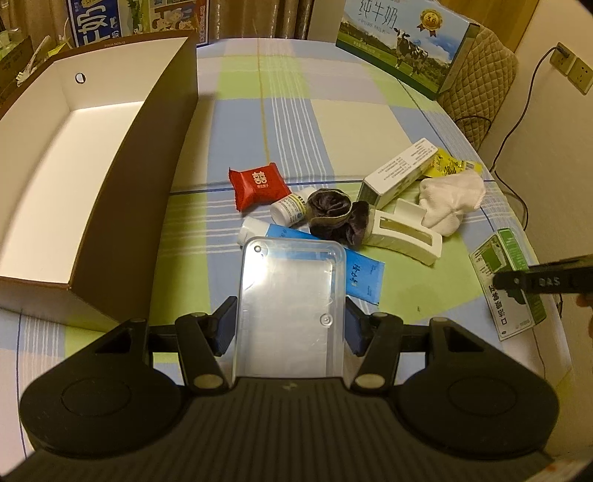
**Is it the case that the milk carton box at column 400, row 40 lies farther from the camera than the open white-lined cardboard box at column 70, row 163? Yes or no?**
yes

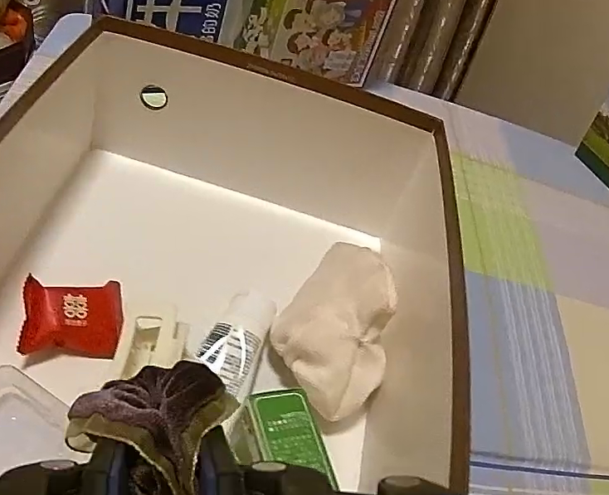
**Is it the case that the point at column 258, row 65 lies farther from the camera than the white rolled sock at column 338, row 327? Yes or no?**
yes

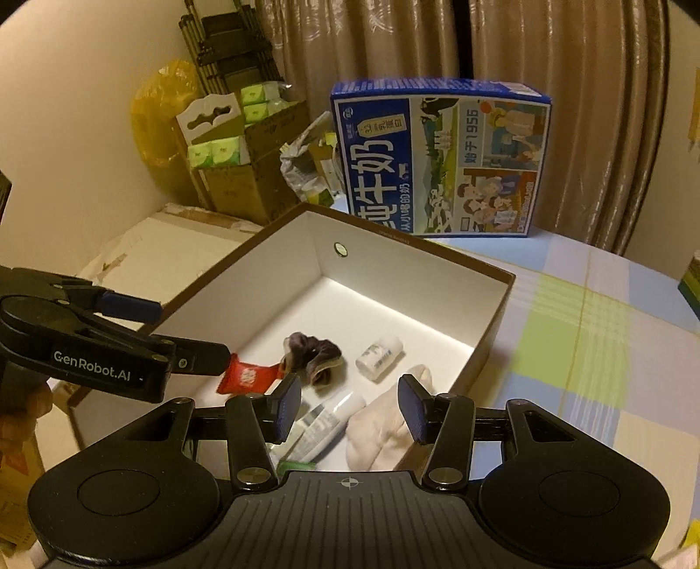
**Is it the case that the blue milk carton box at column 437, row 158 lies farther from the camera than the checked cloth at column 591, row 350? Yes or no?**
yes

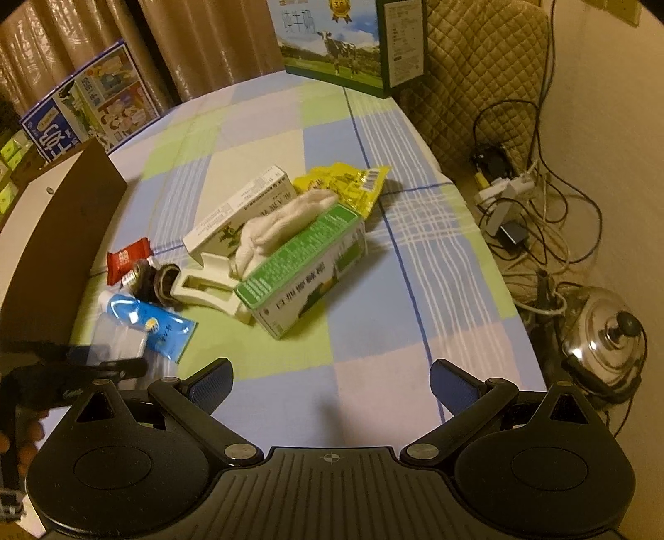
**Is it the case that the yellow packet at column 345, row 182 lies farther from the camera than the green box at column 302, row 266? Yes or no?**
yes

